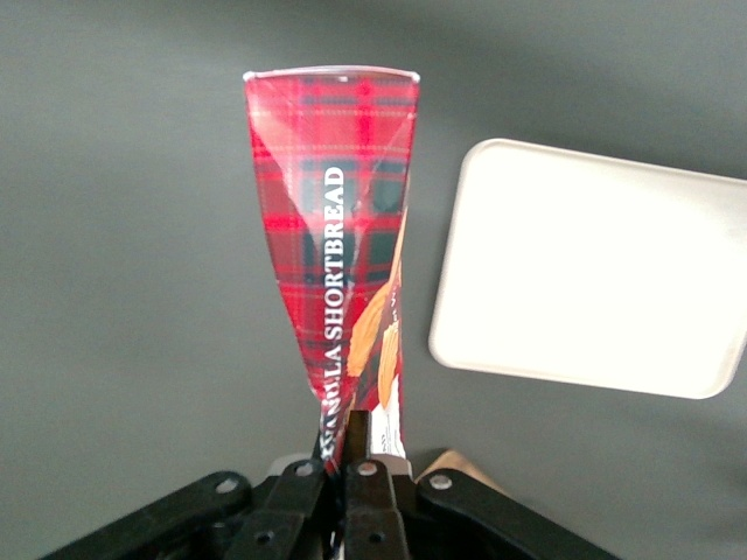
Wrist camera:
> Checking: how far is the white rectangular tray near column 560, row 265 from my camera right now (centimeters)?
52
